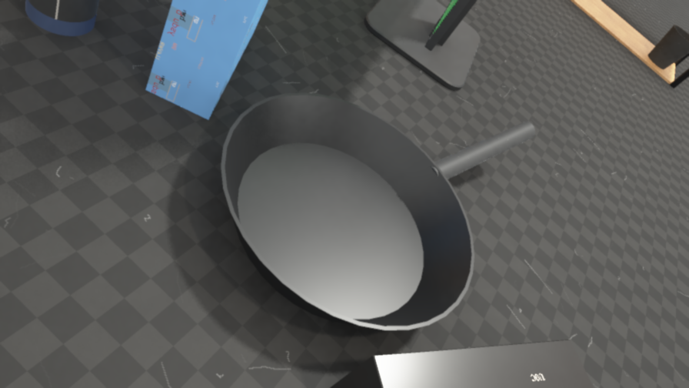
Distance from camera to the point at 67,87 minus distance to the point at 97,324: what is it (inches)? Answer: Roughly 3.8 inches.
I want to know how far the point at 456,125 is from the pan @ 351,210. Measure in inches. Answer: Roughly 10.4 inches.
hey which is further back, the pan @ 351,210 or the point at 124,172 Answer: The pan @ 351,210.
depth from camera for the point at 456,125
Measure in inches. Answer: Roughly 27.0 inches.
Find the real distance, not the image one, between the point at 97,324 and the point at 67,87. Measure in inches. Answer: Roughly 8.1 inches.
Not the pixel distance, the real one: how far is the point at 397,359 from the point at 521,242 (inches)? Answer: Roughly 12.5 inches.
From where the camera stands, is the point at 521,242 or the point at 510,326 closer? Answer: The point at 510,326.
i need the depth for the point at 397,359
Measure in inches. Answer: Roughly 13.1 inches.
